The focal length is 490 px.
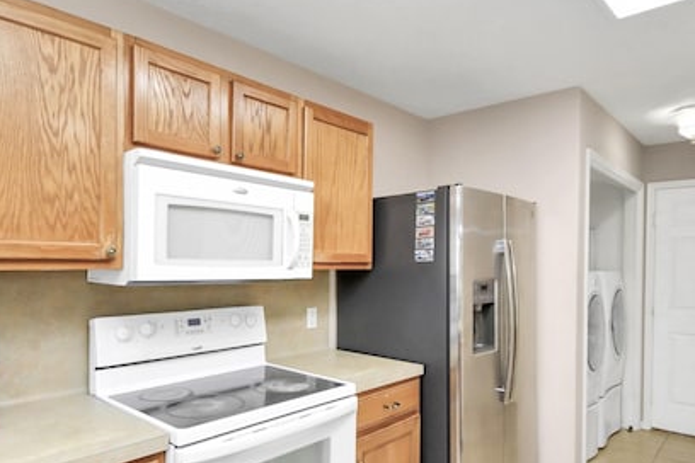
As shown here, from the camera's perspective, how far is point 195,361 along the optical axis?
2025 mm

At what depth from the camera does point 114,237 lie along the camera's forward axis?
160cm

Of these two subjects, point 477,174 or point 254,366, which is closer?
point 254,366

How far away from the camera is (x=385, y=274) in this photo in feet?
8.53

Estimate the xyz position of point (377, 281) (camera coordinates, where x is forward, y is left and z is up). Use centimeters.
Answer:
(264, -16, -28)

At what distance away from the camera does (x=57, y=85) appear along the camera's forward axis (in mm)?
1501

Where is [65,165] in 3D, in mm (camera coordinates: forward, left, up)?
(1508, 867, 199)

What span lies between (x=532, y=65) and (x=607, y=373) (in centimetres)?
253

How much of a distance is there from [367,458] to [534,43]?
2.09m

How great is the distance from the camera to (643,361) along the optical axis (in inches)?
167

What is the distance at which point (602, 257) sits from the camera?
447cm

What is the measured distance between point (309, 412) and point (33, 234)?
1074 mm

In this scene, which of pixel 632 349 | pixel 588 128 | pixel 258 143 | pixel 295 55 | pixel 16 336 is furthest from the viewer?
pixel 632 349

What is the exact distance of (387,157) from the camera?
3.35m

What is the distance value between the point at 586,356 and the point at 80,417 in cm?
301

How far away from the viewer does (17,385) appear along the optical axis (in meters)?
1.63

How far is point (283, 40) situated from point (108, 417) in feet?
6.00

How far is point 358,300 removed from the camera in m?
2.73

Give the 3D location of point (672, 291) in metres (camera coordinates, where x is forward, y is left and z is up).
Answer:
(4.20, -2.77, -0.52)

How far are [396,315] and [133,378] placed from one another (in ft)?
4.24

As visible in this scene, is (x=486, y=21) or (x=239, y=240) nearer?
(x=239, y=240)

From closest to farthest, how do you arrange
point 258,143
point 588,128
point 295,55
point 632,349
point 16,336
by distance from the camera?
point 16,336 < point 258,143 < point 295,55 < point 588,128 < point 632,349
